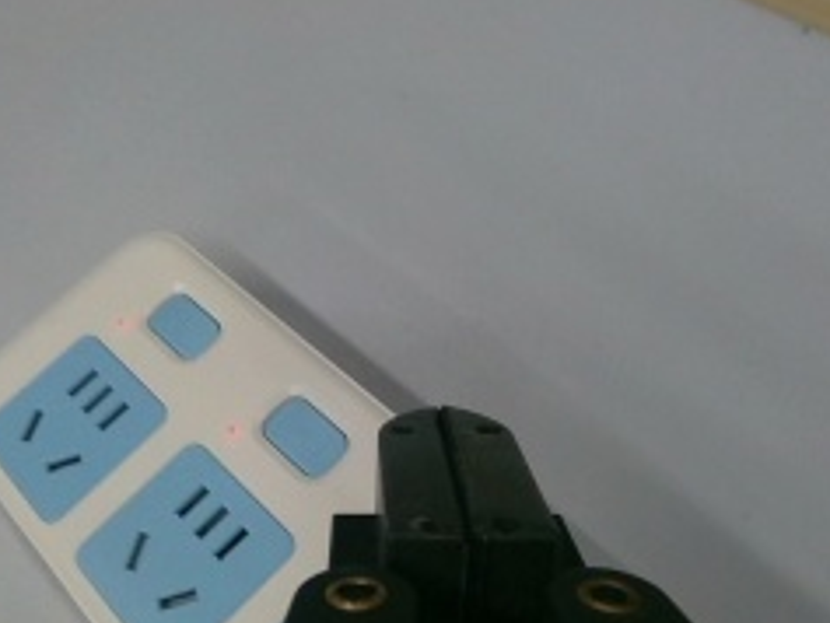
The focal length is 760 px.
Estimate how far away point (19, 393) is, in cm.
17.2
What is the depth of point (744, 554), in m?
0.152
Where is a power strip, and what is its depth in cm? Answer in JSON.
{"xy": [162, 425], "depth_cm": 15.9}
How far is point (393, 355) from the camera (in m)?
0.188
